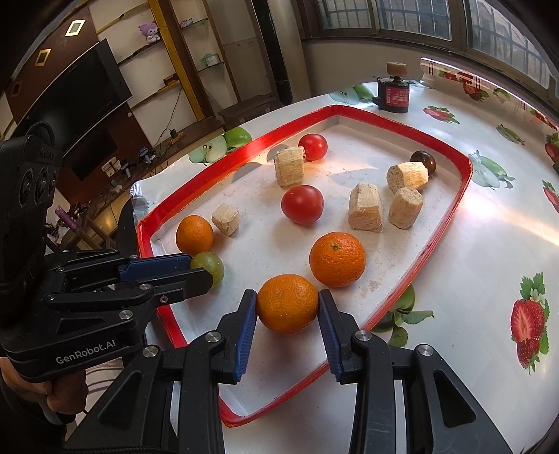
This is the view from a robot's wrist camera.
<question>What's the length of the vector from the green fruit at 210,266 to the spot at 373,112?</question>
<answer>~341 mm</answer>
<question>From the camera, how far is the green fruit at 210,266?</question>
<answer>~147 mm</answer>
<question>Find the real distance, not the image one, between the spot at 374,211 and the spot at 211,103.</question>
<answer>~2047 mm</answer>
<question>Find the depth of the spot at 146,300.</question>
<answer>~93 mm</answer>
<question>If you measured straight from the spot at 374,305 to the spot at 394,122 with a ruler, what would you get?</question>
<answer>~212 mm</answer>
